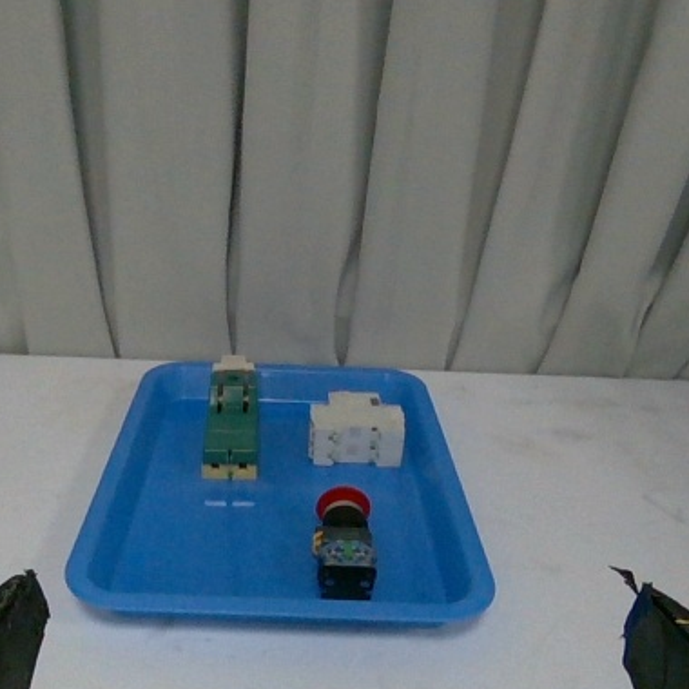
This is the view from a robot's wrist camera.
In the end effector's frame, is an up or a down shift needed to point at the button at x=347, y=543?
Down.
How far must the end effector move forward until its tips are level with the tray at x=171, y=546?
32.3cm.
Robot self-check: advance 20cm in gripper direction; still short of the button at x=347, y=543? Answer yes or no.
Yes.
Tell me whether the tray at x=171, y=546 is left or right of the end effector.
Left.
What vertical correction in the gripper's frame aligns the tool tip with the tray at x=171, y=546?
Down by 25.6cm.
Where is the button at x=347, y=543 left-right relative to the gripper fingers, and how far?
Right by 4.7cm.
